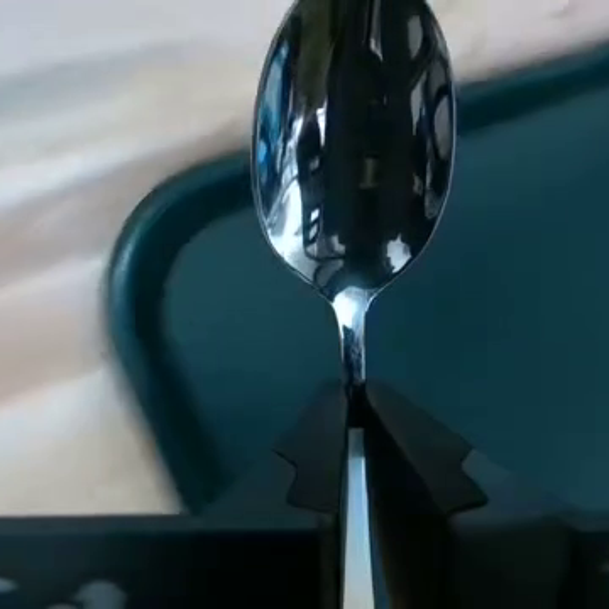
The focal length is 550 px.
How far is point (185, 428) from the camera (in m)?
0.215
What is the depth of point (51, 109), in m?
0.234
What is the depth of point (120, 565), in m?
0.036
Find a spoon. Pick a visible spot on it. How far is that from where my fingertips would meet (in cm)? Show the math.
Where the fingertips would meet: pixel (353, 405), depth ≈ 11.0 cm
Spoon: pixel (352, 144), depth ≈ 10.1 cm
Ahead = object depth - fingertip depth = 10.1 - 11.0 = -0.9 cm
Right of the fingertips ≈ -0.1 cm
Down from the fingertips ≈ -5.0 cm
Straight-line distance = √(ahead² + right² + down²) = √((-0.9)² + (-0.1)² + (-5.0)²) = 5.1 cm
